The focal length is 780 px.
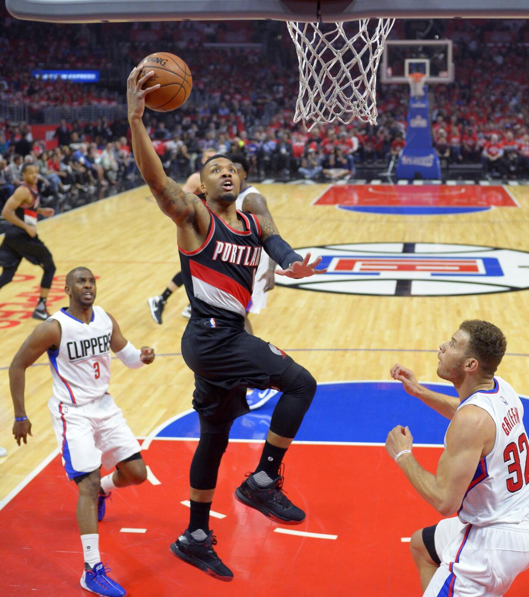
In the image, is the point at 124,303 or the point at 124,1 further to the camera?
the point at 124,303

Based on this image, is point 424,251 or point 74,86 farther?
point 74,86

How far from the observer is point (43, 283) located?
29.5 feet

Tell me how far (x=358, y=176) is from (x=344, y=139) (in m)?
1.30

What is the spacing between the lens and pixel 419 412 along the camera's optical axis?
245 inches

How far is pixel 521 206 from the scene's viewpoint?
16766 millimetres

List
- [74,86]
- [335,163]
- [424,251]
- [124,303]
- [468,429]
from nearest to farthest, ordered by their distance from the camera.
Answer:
[468,429] < [124,303] < [424,251] < [335,163] < [74,86]

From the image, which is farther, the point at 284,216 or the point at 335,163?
the point at 335,163

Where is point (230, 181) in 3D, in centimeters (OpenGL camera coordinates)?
(-16, 56, -373)

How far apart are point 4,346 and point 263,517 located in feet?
14.0

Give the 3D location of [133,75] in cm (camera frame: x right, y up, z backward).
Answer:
(-58, 98, -343)

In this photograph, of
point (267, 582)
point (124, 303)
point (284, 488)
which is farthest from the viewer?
point (124, 303)

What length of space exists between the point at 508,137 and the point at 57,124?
46.6 ft

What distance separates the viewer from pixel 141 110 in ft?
11.0

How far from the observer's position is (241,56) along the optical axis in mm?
30922

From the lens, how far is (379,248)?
12570 mm

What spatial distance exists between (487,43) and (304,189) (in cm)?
1396

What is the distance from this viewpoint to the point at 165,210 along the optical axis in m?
3.51

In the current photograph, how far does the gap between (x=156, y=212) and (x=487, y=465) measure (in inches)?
558

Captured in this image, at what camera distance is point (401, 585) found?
392 centimetres

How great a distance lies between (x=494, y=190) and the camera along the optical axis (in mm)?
19547

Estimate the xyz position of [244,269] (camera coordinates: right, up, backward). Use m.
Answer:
(-0.10, 0.14, -3.76)

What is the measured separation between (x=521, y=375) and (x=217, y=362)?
422cm
